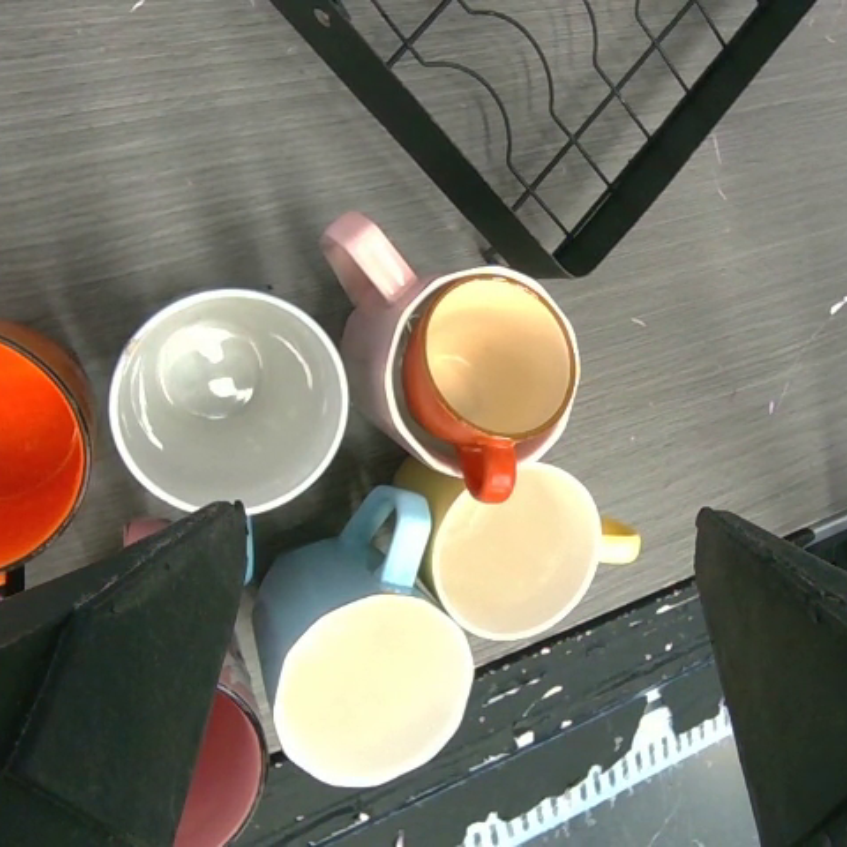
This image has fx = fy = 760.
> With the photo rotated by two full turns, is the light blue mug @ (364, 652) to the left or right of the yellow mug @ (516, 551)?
left
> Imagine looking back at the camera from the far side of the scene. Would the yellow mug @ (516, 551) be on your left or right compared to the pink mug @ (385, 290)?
left
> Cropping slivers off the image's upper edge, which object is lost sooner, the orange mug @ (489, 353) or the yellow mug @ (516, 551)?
the orange mug
